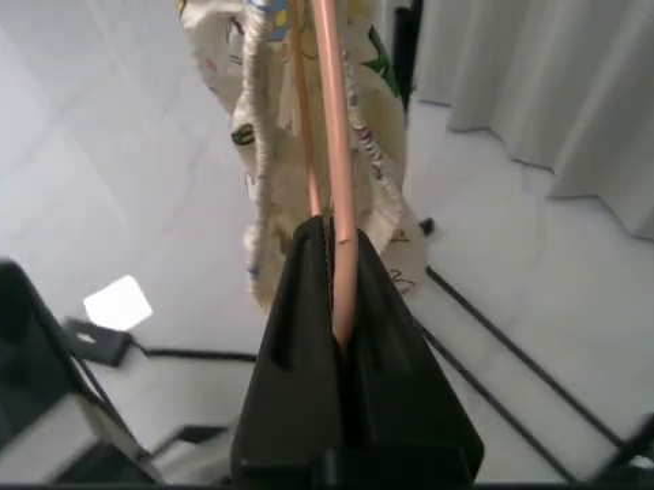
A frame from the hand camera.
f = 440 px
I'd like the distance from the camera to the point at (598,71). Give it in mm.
Maybe 1177 millimeters.
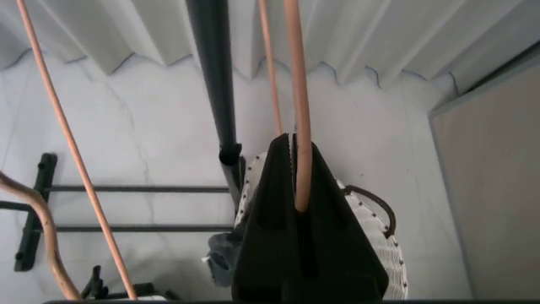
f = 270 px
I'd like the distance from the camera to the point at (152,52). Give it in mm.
Maybe 1082 millimeters.
